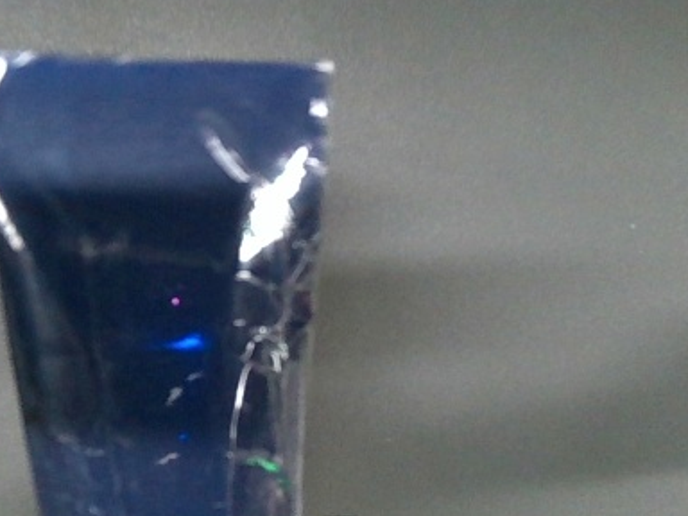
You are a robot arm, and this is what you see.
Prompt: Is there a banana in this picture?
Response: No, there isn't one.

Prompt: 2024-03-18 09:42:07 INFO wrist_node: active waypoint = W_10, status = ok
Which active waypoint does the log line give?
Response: The log line gives the active waypoint as W_10.

Prompt: Tell me if the spot at (165,380) is beyond 4 centimeters from the camera. (yes/no)
Response: yes

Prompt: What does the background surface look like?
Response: It is a plain, dull grey surface with some soft shadows.

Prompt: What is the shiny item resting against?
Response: The shiny dark blue item is on a plain grey surface.

Prompt: Depth to the spot at (468,303), please.
Response: ~27.9 centimeters

